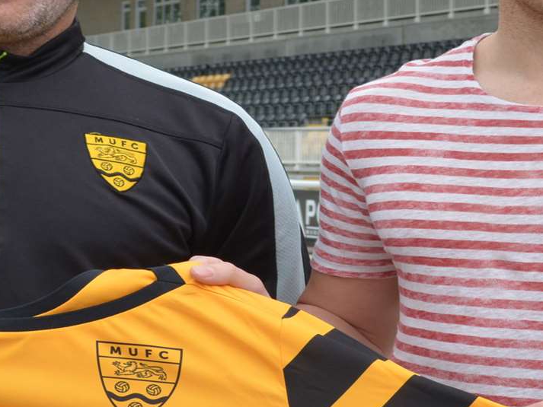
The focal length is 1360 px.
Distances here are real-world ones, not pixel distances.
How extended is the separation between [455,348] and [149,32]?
3753 cm

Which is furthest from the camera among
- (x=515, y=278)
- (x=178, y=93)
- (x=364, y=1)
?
(x=364, y=1)

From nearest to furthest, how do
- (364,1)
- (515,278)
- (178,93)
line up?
(515,278) → (178,93) → (364,1)

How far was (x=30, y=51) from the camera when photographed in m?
2.61

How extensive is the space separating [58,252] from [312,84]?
2877 cm

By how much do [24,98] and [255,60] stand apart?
32.8 metres

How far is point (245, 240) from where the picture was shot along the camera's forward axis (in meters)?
2.74

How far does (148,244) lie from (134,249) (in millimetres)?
28

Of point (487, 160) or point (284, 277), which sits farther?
point (284, 277)

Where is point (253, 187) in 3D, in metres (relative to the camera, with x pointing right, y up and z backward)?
(-0.04, 0.03, -2.71)

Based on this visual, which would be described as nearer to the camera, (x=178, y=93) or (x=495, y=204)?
(x=495, y=204)

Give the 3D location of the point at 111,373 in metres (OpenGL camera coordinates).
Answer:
(-0.28, -0.30, -2.38)

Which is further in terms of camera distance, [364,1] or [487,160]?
[364,1]

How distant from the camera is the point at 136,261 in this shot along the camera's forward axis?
2.56 m

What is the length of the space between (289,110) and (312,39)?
3.16 meters

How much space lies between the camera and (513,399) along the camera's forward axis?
2.22m

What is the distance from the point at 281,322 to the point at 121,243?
39 cm

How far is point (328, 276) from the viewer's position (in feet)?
8.31

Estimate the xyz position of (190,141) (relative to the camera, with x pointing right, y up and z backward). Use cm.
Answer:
(-16, 12, -264)

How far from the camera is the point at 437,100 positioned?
90.0 inches

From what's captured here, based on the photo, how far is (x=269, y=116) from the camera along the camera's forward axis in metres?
31.4

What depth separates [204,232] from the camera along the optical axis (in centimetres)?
268

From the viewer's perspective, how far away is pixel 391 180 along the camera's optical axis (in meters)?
2.30
